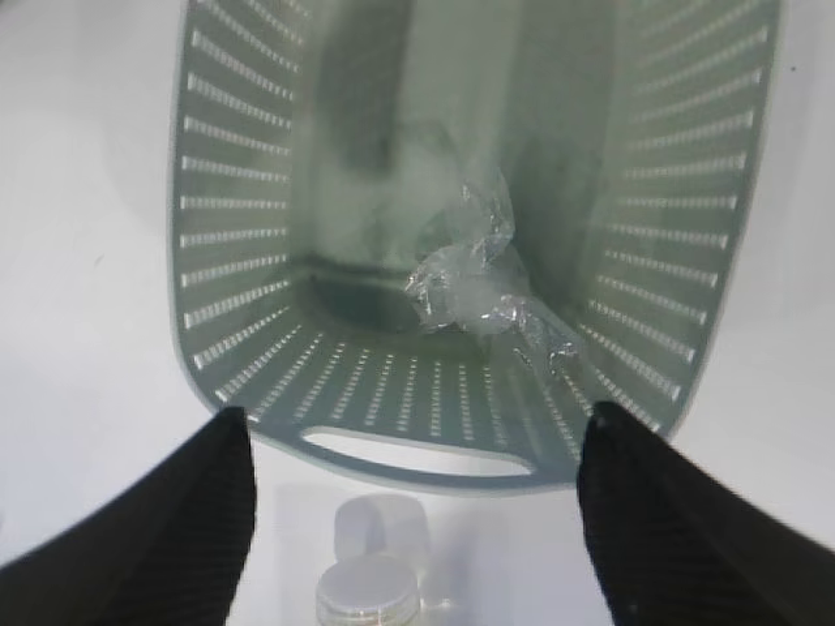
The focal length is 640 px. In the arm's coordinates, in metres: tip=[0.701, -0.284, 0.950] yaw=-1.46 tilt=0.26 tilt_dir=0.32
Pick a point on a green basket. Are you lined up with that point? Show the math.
Green basket: at (392, 391)
Spot straight below the gripper: (426, 292)
Offset right in the image ≈ -0.012 m
Offset up in the image ≈ -0.030 m
Image right, in the arm's axes = (cos(yaw), sin(yaw)) = (cos(-1.46), sin(-1.46)) = (0.111, -0.994)
Image up, in the arm's axes = (-sin(yaw), cos(yaw)) = (0.994, 0.111)
Move = offset right × image right + offset up × image up = -0.012 × (0.111, -0.994) + (-0.030) × (0.994, 0.111) = (-0.031, 0.009) m
New position = tip + move = (0.701, -0.284) + (-0.031, 0.009) = (0.670, -0.275) m
Length of the move = √((-0.031)² + 0.009²) = 0.032 m
Lined up (within 0.02 m)? 0.032 ≥ 0.02, so no
